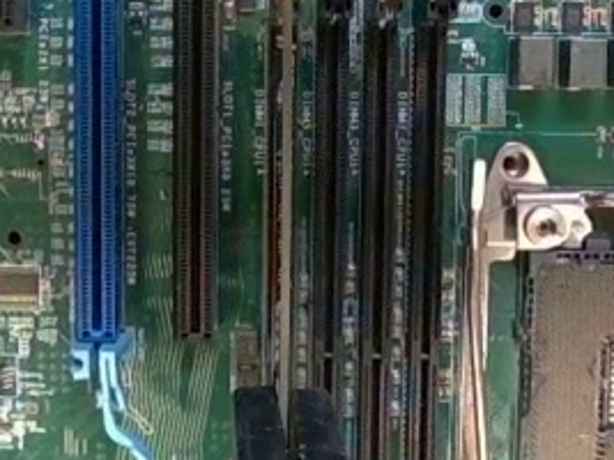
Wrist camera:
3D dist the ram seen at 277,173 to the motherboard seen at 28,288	5.9 centimetres.
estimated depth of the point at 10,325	19.3 centimetres.
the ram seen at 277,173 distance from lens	19.0 centimetres.
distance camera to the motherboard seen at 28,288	19.2 centimetres.
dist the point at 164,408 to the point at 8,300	4.1 centimetres.
